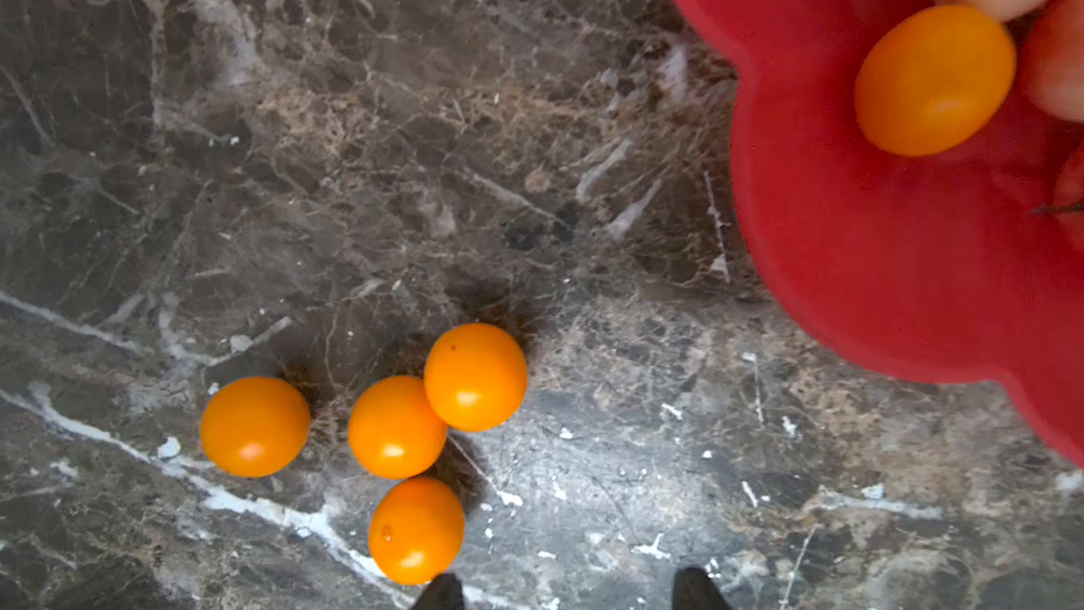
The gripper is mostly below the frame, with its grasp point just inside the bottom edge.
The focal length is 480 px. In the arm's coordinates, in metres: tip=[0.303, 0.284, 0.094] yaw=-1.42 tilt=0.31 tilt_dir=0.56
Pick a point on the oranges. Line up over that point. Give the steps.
Oranges: at (397, 428)
Where the gripper would land: (600, 432)
Gap right in the image ≈ -0.065 m
Gap up in the image ≈ 0.008 m
Image right, in the arm's axes = (cos(yaw), sin(yaw)) = (cos(-1.42), sin(-1.42)) = (0.150, -0.989)
Image up, in the arm's axes = (-sin(yaw), cos(yaw)) = (0.989, 0.150)
Move = gap right × image right + gap up × image up = -0.065 × (0.150, -0.989) + 0.008 × (0.989, 0.150) = (-0.002, 0.065) m
Target = tip + move = (0.303, 0.284) + (-0.002, 0.065) = (0.301, 0.349) m
Length of the move = √((-0.002)² + 0.065²) = 0.065 m
Already lined up (within 0.02 m)? 0.065 ≥ 0.02, so no
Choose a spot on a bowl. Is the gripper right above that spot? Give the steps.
Bowl: at (921, 315)
Where the gripper would land: (600, 432)
Gap right in the image ≈ 0.081 m
Gap up in the image ≈ 0.048 m
Image right, in the arm's axes = (cos(yaw), sin(yaw)) = (cos(-1.42), sin(-1.42)) = (0.150, -0.989)
Image up, in the arm's axes = (-sin(yaw), cos(yaw)) = (0.989, 0.150)
Move = gap right × image right + gap up × image up = 0.081 × (0.150, -0.989) + 0.048 × (0.989, 0.150) = (0.060, -0.073) m
Target = tip + move = (0.303, 0.284) + (0.060, -0.073) = (0.363, 0.211) m
Length of the move = √(0.060² + (-0.073)²) = 0.094 m
Lined up (within 0.02 m)? 0.094 ≥ 0.02, so no
